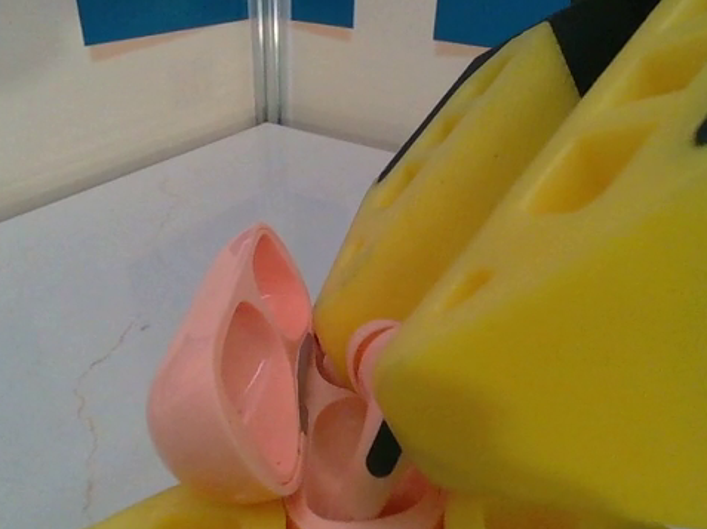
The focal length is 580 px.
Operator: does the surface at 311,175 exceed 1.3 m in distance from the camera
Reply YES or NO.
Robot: NO
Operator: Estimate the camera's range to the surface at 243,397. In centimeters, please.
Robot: 7.6 cm
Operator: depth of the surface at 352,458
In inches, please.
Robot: 3.0 in
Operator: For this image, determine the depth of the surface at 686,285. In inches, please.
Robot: 1.5 in
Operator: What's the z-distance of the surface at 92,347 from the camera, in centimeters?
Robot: 37.6 cm
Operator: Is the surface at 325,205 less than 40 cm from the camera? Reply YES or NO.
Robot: NO
